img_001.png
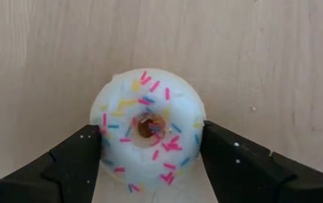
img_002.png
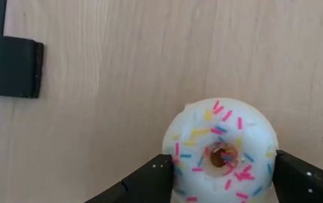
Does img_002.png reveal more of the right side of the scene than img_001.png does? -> no
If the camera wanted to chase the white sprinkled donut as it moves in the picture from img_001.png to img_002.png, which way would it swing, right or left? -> right
